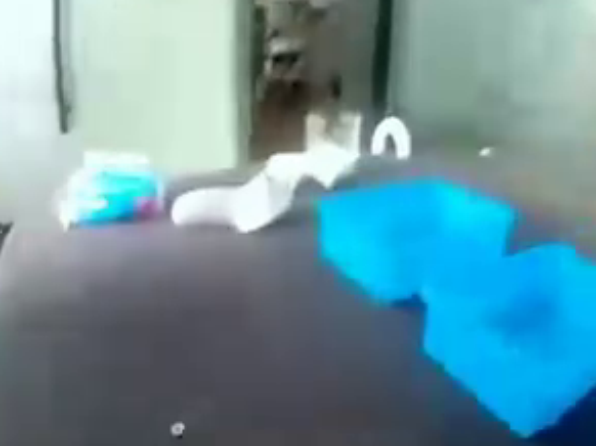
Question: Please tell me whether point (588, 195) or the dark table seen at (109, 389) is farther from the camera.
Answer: Point (588, 195)

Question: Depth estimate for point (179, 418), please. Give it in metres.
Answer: 0.243 m

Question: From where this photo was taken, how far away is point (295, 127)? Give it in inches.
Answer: 63.9 in

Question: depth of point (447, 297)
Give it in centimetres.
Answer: 26.7 cm

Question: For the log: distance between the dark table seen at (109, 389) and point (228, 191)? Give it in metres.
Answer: 0.289 m

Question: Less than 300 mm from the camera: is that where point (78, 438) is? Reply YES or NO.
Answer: YES

